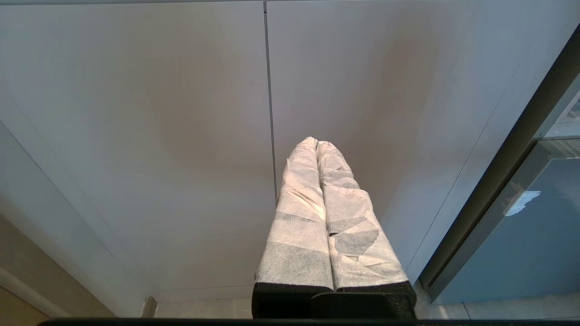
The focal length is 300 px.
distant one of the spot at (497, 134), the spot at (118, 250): The spot at (118, 250)
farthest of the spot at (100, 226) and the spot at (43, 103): The spot at (100, 226)
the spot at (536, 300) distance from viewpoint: 121.2 cm
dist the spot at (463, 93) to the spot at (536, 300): 116.9 cm
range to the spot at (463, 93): 56.0 cm
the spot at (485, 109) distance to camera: 59.3 cm
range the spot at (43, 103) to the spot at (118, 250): 48.4 cm
